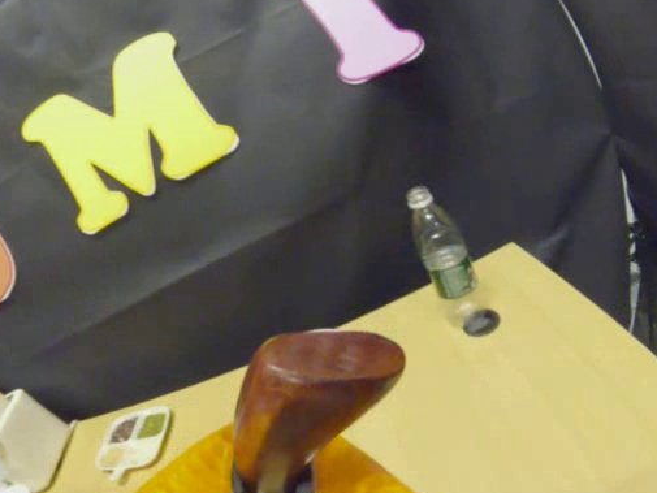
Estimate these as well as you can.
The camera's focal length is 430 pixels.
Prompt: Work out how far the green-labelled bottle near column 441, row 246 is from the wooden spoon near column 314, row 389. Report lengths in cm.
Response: 47.4 cm

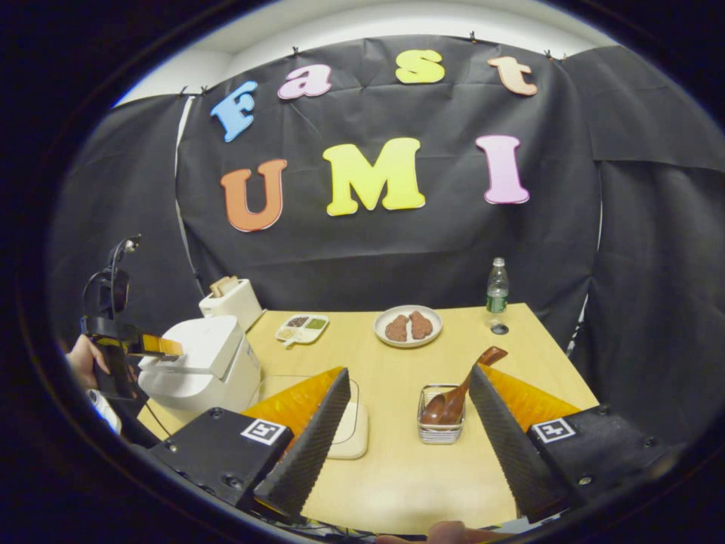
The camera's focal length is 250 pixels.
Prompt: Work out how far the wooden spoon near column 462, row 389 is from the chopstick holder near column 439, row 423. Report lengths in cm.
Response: 7.2 cm

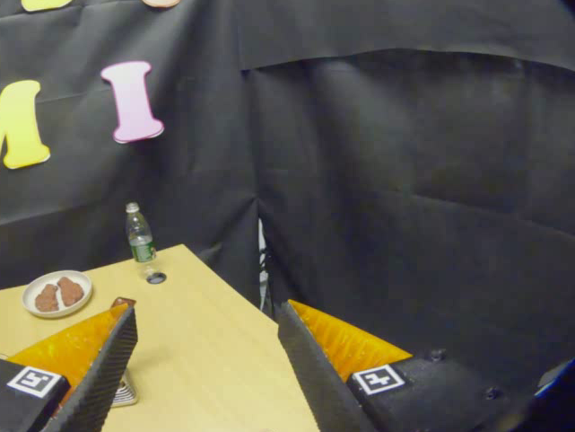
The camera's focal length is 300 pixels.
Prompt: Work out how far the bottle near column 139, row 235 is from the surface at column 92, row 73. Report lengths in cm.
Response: 63.6 cm

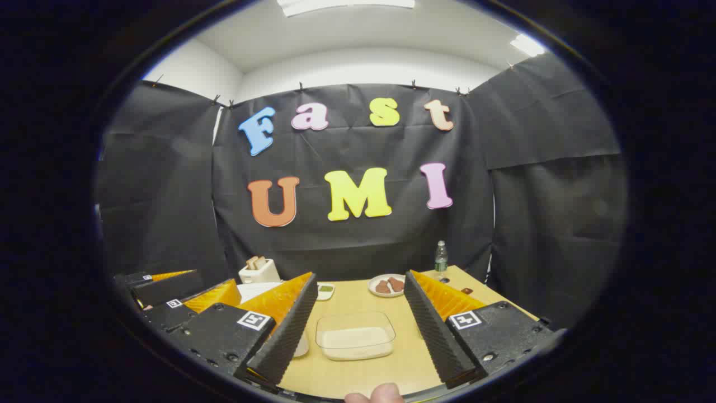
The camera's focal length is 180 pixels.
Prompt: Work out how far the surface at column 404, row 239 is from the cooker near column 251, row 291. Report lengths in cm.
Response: 84.0 cm

